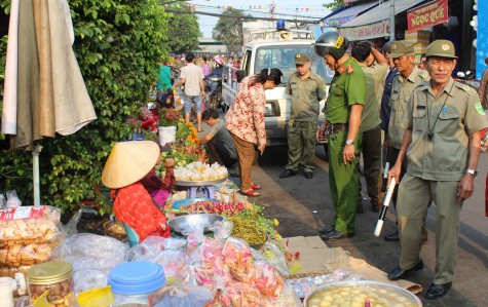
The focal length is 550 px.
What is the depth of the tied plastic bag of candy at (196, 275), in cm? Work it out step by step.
Endpoints: (180, 273), (213, 282)
Physical size ≈ 22.2 cm
Size in pixels = √((213 - 180)² + (282 - 273)²) = 34 px
Distance = focal length · physical size / size in pixels = 550 · 22.2 / 34 = 359.1 cm
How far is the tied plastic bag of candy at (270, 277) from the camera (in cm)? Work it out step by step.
Endpoints: (268, 263), (268, 296)
Physical size ≈ 22.1 cm
Size in pixels = 296 - 263 = 33 px
Distance = focal length · physical size / size in pixels = 550 · 22.1 / 33 = 368.3 cm
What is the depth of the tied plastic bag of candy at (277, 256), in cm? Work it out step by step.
Endpoints: (264, 245), (289, 274)
Physical size ≈ 34.2 cm
Size in pixels = √((289 - 264)² + (274 - 245)²) = 38 px
Distance = focal length · physical size / size in pixels = 550 · 34.2 / 38 = 495.0 cm
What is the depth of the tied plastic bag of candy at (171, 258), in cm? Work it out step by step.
Endpoints: (170, 237), (170, 284)
Physical size ≈ 31.6 cm
Size in pixels = 284 - 237 = 47 px
Distance = focal length · physical size / size in pixels = 550 · 31.6 / 47 = 369.8 cm
